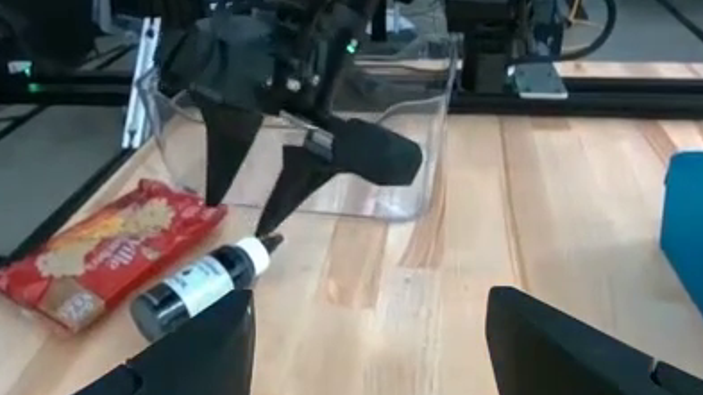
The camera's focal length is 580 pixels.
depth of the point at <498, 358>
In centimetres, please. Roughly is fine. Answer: Maybe 10 centimetres.
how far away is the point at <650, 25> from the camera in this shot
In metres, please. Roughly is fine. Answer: 3.53 metres from the camera.
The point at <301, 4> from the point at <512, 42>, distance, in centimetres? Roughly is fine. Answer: Straight line: 37 centimetres.
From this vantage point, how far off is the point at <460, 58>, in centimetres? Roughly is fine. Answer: Around 65 centimetres.
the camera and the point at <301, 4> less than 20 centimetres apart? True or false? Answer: False.
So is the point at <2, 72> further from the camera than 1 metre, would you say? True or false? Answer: False.
